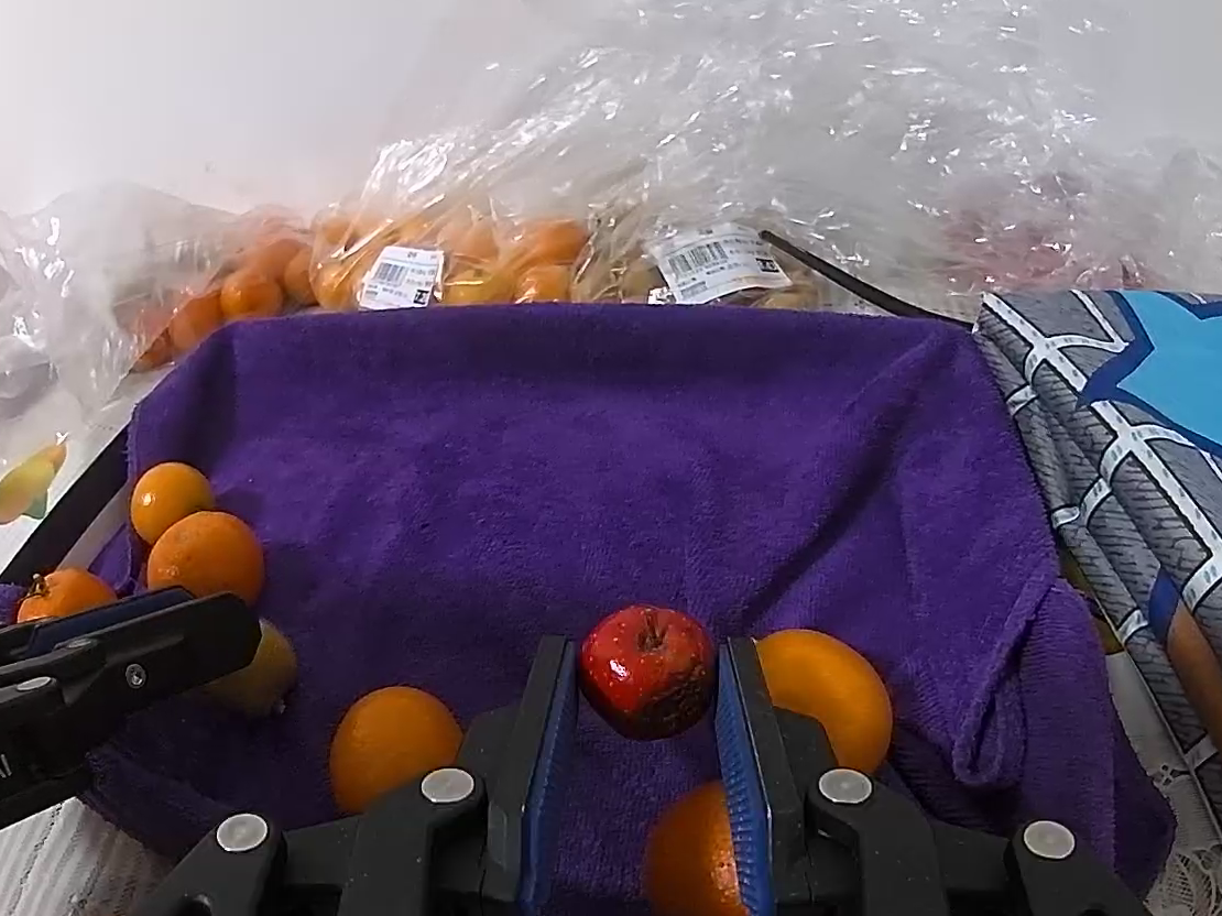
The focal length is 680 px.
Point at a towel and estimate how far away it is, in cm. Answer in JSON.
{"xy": [453, 483], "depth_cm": 22.3}
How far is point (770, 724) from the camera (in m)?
0.09
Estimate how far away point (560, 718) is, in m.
0.09
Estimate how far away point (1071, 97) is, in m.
0.27
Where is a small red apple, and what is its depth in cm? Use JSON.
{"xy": [647, 662], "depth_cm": 10.8}
